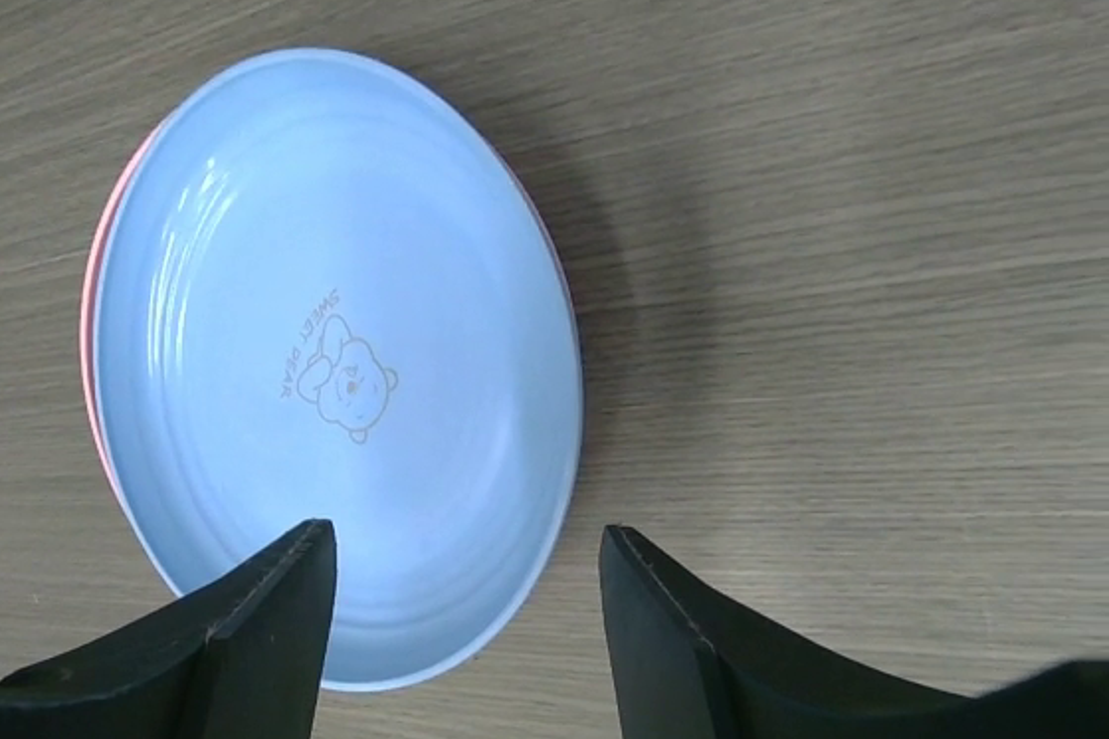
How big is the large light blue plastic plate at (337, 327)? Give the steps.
Real size ≈ 19.2 cm
Edge pixels: (338, 52), (338, 688)
Apparent size = 688 - 52 = 636 px
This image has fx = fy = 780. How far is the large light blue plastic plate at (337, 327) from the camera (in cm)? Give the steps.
Depth = focal length * real size / apparent size = 780 * 19.2 / 636 = 23.5 cm
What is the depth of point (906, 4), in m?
0.192
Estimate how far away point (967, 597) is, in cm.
21.0
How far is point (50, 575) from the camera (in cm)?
36.8
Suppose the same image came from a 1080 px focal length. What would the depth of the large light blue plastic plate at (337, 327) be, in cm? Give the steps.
Depth = focal length * real size / apparent size = 1080 * 19.2 / 636 = 32.6 cm
